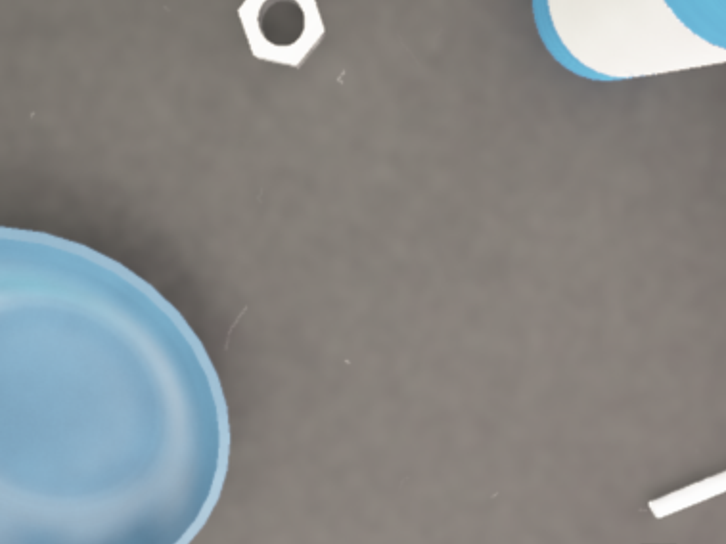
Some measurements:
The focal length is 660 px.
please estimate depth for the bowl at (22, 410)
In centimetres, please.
Approx. 20.7 cm
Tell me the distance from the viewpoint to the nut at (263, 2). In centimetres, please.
Approx. 17.9 cm
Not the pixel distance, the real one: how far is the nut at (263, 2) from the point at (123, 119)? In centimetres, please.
Approx. 5.2 cm
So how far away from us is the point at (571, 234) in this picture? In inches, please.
Approx. 8.0 in
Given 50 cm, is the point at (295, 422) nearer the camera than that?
Yes
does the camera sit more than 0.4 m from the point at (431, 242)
No
